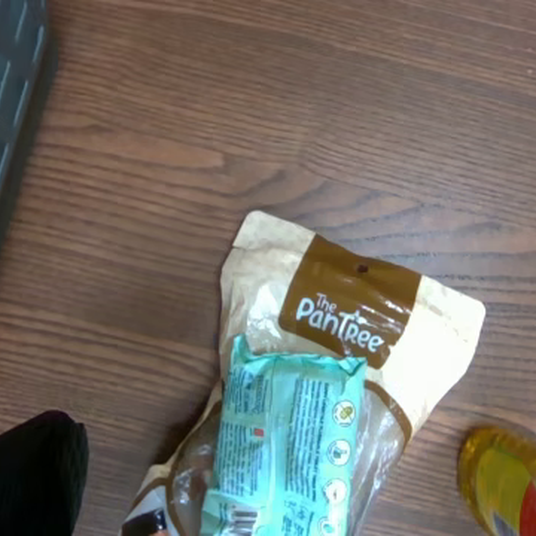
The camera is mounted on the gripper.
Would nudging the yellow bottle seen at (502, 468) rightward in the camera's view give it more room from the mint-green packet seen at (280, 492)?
yes
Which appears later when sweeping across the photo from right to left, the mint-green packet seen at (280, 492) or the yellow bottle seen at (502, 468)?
the mint-green packet
